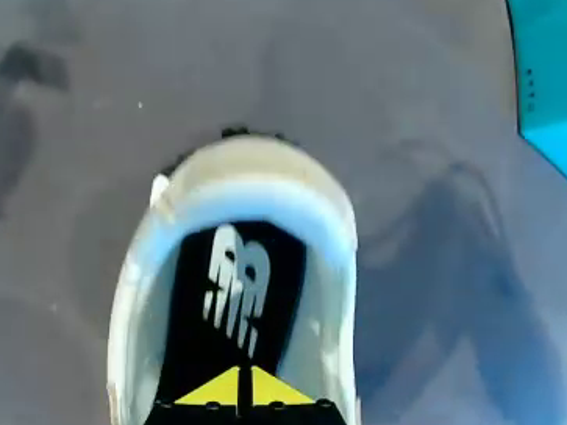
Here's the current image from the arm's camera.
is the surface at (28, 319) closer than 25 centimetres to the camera yes
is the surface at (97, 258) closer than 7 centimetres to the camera no
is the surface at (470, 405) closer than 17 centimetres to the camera no
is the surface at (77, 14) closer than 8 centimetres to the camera no
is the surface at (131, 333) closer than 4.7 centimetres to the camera no
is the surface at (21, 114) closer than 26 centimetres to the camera yes
